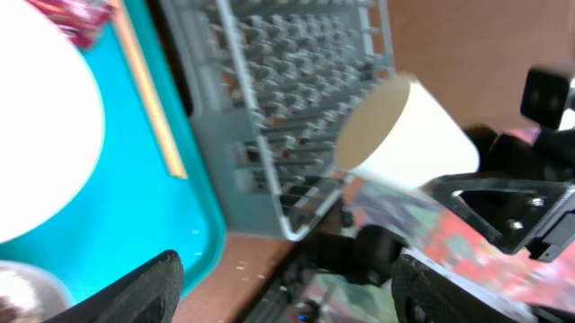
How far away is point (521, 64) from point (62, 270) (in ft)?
2.987

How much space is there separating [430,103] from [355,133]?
0.167ft

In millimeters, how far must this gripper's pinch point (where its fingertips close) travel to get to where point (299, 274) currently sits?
424

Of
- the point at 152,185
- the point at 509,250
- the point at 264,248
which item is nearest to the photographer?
the point at 509,250

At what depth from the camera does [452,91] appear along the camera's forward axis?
30.65 inches

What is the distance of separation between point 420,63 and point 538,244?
696mm

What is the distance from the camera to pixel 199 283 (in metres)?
0.353

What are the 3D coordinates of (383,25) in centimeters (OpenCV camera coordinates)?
(20.4, -29.6, 62.6)

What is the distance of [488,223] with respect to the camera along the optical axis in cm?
20.3

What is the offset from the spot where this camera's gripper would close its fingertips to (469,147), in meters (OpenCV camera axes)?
(0.126, -0.044, 0.106)

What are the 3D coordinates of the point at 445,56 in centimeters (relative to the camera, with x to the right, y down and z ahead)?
(40.6, -27.7, 75.1)

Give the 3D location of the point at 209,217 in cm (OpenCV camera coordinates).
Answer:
(-9.7, 6.7, 35.7)

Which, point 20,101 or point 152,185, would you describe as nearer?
point 20,101

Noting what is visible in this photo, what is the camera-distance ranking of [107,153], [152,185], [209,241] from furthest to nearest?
[209,241], [152,185], [107,153]

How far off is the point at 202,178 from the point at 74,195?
12.6 cm

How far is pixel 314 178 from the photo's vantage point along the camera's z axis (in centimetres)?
45.2

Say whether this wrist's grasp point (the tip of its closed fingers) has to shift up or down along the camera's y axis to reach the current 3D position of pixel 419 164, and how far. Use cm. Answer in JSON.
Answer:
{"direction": "up", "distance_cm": 3.2}

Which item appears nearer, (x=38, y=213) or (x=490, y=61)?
(x=38, y=213)

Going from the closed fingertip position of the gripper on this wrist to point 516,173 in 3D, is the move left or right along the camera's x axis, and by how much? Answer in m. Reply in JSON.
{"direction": "right", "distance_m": 0.157}

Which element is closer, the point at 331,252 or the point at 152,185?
the point at 152,185

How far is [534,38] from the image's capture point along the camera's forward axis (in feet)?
2.114

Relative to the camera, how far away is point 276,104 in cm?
45.4

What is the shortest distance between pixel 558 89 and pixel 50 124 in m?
0.384

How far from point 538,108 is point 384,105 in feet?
0.446

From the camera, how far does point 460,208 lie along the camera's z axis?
0.202 metres

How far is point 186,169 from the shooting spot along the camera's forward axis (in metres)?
0.335

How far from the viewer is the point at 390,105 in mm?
184
